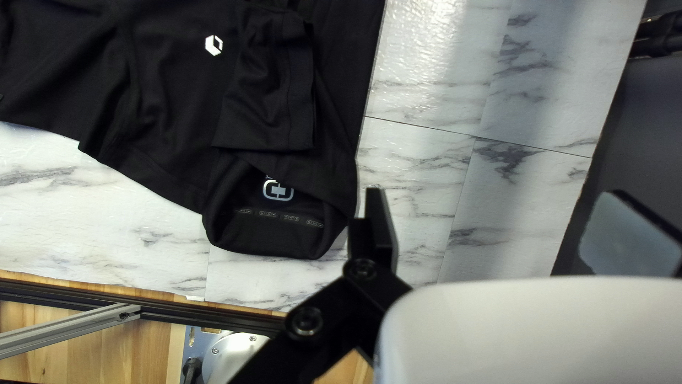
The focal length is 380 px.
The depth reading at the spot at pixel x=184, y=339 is 0.520 metres.
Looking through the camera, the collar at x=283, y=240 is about 0.472 metres away.
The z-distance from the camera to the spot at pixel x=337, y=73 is 0.432 metres.
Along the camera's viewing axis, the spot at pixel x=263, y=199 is 0.464 metres out.
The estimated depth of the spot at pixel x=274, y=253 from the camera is 0.473 metres.
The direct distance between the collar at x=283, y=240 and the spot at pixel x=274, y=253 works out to 0.021 metres.
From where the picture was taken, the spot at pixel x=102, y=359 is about 0.524 metres away.
